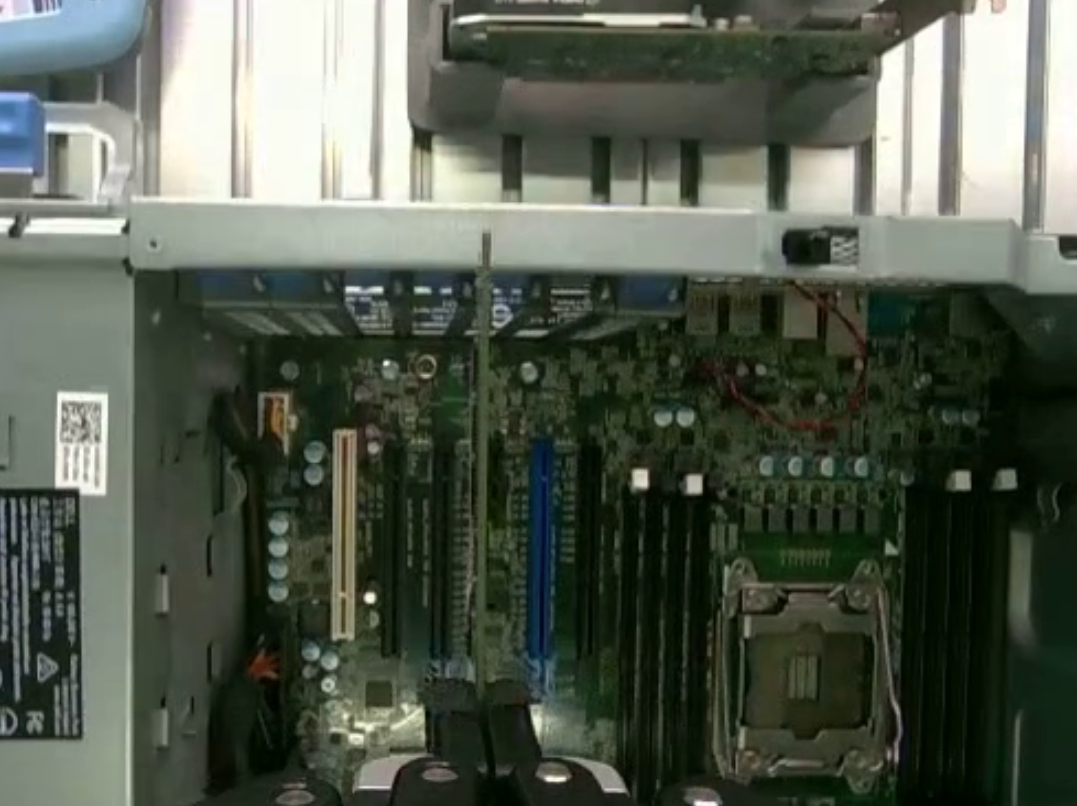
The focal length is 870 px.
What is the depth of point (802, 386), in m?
0.368
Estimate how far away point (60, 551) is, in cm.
21.8
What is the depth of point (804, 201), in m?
0.389
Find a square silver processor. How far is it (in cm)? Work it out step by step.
Pixel: (802, 708)
Opposite edges: (803, 773), (807, 583)
Size in the image = √((807 - 803)² + (773 - 583)²) = 190 px
True size ≈ 8.2 cm
Depth = focal length × true size / size in the image = 870 × 8.2 / 190 = 37.5 cm
